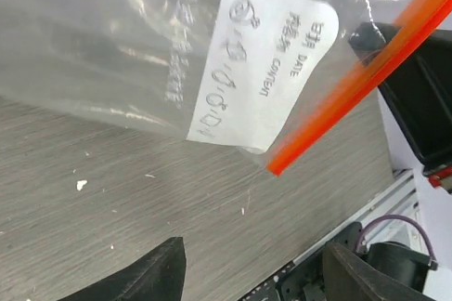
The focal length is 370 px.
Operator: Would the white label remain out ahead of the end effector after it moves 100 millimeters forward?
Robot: no
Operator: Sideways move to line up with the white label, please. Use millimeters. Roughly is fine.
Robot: right 2
